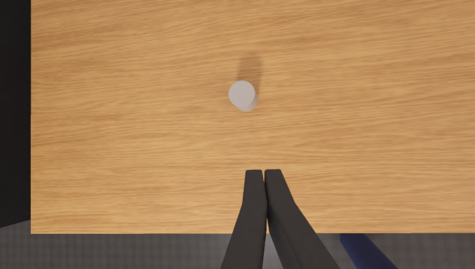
### What lateral offset separates point 285,43 from the gripper's fingertips in mm?
right: 53

### Please check if the fingers are aligned to point 278,83 within 20 mm. (yes/no)
no

### Tell me the sideways offset of the cylinder relative to the end effector. Measure in mm.
left: 5

